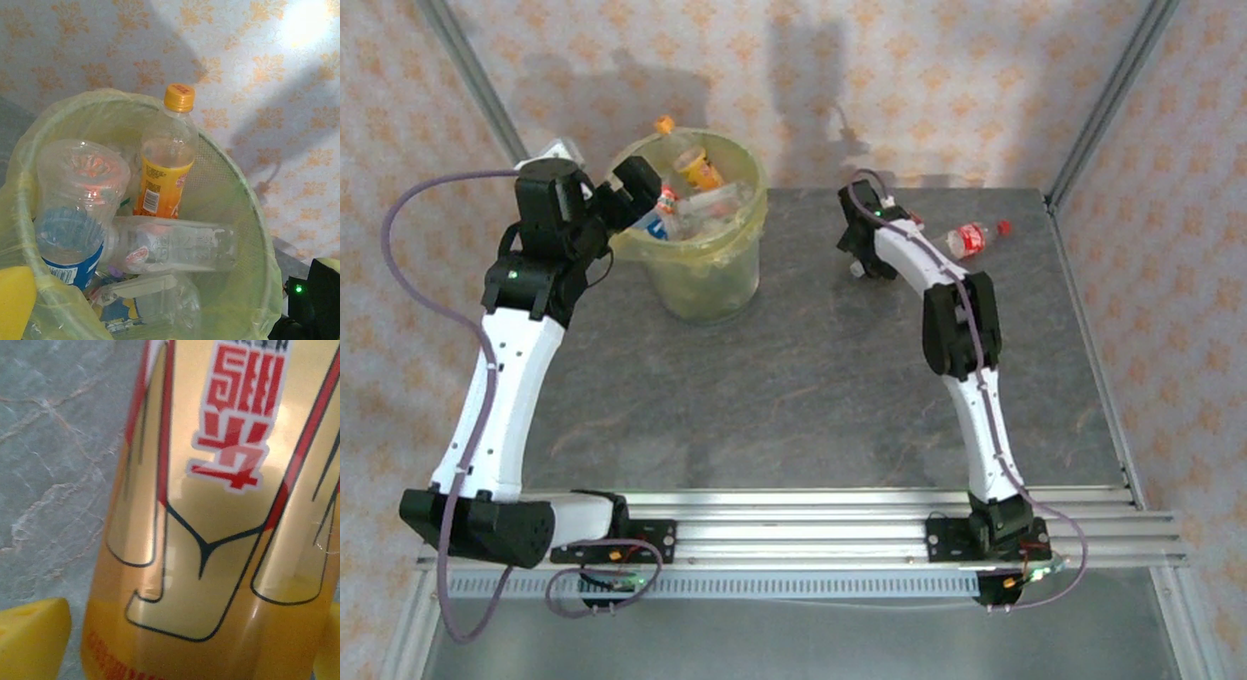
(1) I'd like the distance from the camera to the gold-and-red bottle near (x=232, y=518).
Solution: I'd estimate 5.5 centimeters.
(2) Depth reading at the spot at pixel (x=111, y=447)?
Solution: It's about 13.2 centimeters away.
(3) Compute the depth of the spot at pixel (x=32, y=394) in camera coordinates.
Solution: Around 14.3 centimeters.
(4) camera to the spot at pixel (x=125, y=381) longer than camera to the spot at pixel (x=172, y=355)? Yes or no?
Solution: yes
